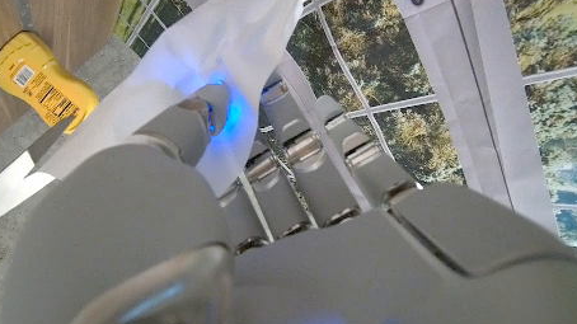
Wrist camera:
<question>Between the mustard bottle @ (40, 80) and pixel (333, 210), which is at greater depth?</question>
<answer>mustard bottle @ (40, 80)</answer>
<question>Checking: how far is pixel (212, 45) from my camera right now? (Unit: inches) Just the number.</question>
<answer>5.3</answer>
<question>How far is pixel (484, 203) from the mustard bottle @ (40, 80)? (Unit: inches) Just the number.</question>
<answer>23.1</answer>
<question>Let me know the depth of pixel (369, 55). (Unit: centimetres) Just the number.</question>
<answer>46.4</answer>
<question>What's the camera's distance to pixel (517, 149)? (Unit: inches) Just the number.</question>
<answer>17.2</answer>
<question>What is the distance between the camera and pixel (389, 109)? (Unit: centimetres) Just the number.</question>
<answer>51.7</answer>
